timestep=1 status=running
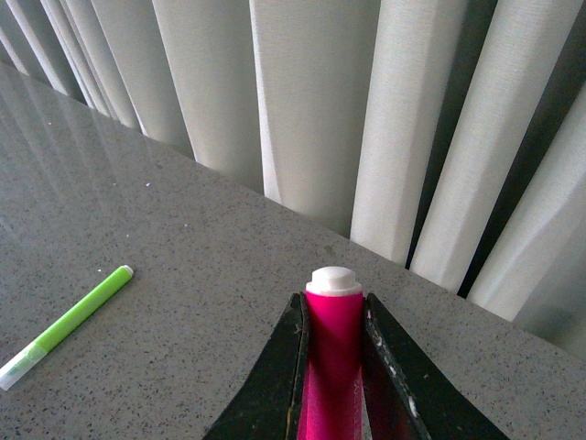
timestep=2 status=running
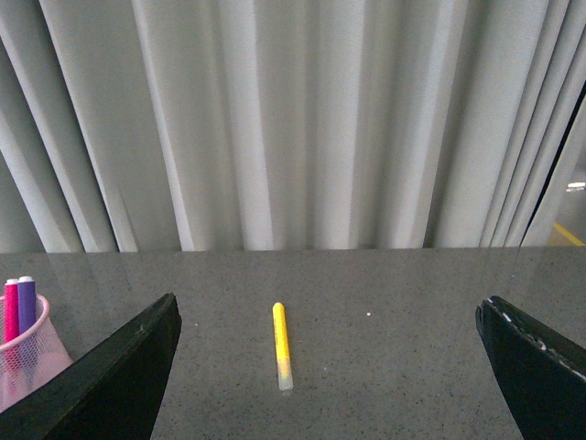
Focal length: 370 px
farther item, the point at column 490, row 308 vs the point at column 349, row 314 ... The point at column 349, row 314.
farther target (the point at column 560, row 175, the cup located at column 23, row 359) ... The point at column 560, row 175.
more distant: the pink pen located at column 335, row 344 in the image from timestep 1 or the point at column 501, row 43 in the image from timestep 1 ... The point at column 501, row 43 in the image from timestep 1.
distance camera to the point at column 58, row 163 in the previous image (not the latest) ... 542 mm.
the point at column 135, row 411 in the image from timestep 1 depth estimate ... 271 mm.
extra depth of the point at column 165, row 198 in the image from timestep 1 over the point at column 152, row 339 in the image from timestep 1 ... 147 mm.
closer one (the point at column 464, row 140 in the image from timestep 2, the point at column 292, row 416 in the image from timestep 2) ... The point at column 292, row 416 in the image from timestep 2.
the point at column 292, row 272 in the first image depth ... 366 mm.
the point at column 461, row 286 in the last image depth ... 563 mm.
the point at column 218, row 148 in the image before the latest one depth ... 460 mm.
